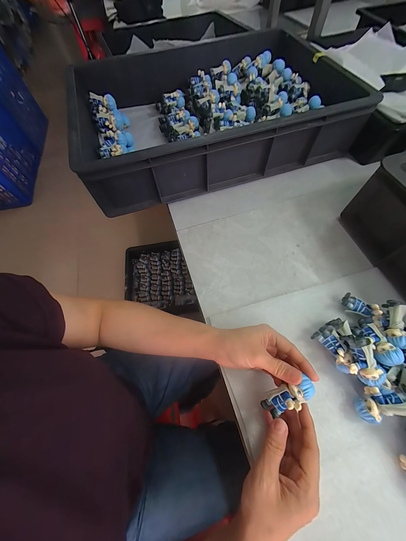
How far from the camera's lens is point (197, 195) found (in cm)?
43.9

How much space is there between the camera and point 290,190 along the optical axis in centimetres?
44.9

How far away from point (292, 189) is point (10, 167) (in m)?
2.08

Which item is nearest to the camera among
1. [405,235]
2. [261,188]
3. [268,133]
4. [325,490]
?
[325,490]

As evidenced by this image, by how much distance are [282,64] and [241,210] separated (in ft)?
1.51

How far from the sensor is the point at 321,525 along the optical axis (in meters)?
0.22

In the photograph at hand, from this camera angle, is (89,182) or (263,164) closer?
(89,182)

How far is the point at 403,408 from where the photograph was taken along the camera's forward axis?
225 millimetres

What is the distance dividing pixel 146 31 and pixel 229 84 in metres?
0.59

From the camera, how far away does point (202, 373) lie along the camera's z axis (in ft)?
1.61

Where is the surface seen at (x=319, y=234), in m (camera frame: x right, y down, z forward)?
(0.233, -0.073, 0.395)

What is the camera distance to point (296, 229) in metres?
0.40

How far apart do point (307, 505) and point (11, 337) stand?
302 millimetres

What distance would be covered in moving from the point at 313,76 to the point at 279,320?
62.4 centimetres

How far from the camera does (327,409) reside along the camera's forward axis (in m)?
0.26

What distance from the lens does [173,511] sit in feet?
1.15

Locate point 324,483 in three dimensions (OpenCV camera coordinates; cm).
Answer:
(14.2, 25.0, 23.1)

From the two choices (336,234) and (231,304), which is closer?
(231,304)

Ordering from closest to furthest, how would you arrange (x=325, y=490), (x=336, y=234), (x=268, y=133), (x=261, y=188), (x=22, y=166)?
(x=325, y=490), (x=268, y=133), (x=336, y=234), (x=261, y=188), (x=22, y=166)

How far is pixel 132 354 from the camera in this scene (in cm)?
44.1

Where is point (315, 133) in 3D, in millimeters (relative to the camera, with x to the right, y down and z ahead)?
(225, -276, 397)

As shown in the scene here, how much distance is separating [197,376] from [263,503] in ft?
1.05
